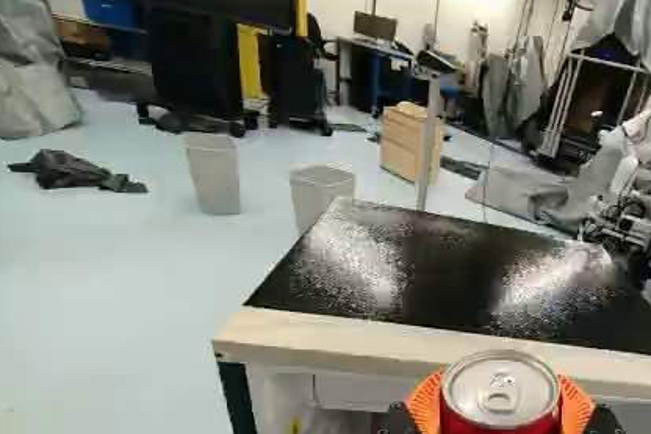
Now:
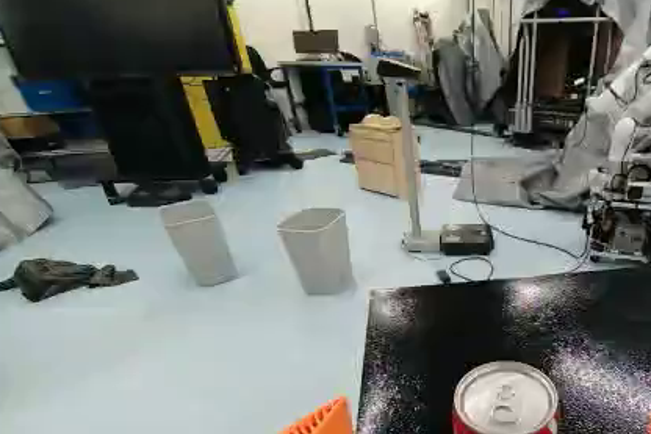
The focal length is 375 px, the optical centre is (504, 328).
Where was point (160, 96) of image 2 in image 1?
[213, 35]
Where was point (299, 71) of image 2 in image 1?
[352, 49]
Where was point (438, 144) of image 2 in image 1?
[466, 147]
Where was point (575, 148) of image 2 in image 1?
[586, 176]
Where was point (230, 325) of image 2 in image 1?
[222, 252]
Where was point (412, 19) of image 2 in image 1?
[471, 29]
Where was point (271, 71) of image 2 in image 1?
[325, 42]
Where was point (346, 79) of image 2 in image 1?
[394, 67]
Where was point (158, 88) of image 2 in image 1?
[214, 28]
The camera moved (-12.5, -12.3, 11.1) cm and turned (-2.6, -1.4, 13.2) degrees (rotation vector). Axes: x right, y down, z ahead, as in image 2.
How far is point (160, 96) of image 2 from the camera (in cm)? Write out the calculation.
Same point in image 1: (213, 35)
Lens distortion: too large to triangulate
Estimated depth ≈ 279.5 cm
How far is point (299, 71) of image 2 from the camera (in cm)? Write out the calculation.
Same point in image 1: (352, 49)
Lens distortion: small
Corrected for the turn = (352, 49) rotated by (2.6, 1.4, -13.2) degrees = (295, 68)
Parallax in x = 295 − 299 = -4 px, too small to triangulate
Estimated depth ≈ 572.2 cm
